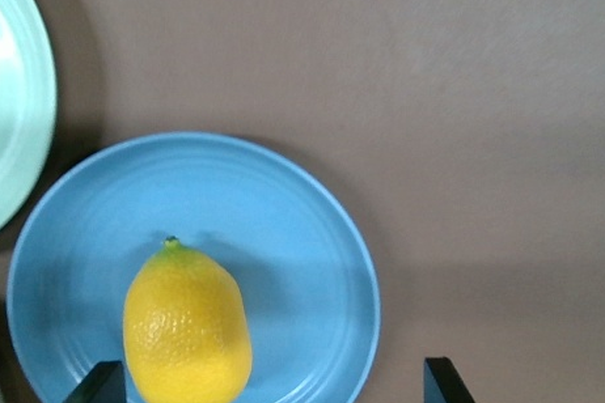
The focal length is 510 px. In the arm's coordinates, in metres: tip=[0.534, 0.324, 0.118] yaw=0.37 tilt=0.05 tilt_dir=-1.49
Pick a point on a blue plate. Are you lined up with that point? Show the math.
Blue plate: at (307, 245)
Going straight down, the gripper lands at: (290, 256)
Gap right in the image ~ 0.009 m
Gap up in the image ~ 0.006 m
Image right, in the arm's axes = (cos(yaw), sin(yaw)) = (cos(0.37), sin(0.37)) = (0.932, 0.362)
Image up, in the arm's axes = (-sin(yaw), cos(yaw)) = (-0.362, 0.932)
Move = gap right * image right + gap up * image up = 0.009 * (0.932, 0.362) + 0.006 * (-0.362, 0.932) = (0.006, 0.009) m
Goal = tip + move = (0.534, 0.324) + (0.006, 0.009) = (0.540, 0.333) m
Distance to move = sqrt(0.006**2 + 0.009**2) = 0.011 m
Lined up (within 0.02 m)? 0.011 < 0.02, so yes
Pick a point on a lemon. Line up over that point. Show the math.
Lemon: at (187, 327)
Going straight down, the gripper lands at: (290, 256)
Gap right in the image ~ -0.045 m
Gap up in the image ~ -0.018 m
Image right, in the arm's axes = (cos(yaw), sin(yaw)) = (cos(0.37), sin(0.37)) = (0.932, 0.362)
Image up, in the arm's axes = (-sin(yaw), cos(yaw)) = (-0.362, 0.932)
Move = gap right * image right + gap up * image up = -0.045 * (0.932, 0.362) + (-0.018) * (-0.362, 0.932) = (-0.035, -0.033) m
Goal = tip + move = (0.534, 0.324) + (-0.035, -0.033) = (0.499, 0.291) m
Distance to move = sqrt((-0.035)**2 + (-0.033)**2) = 0.048 m
Lined up already (within 0.02 m)? 0.048 >= 0.02, so no
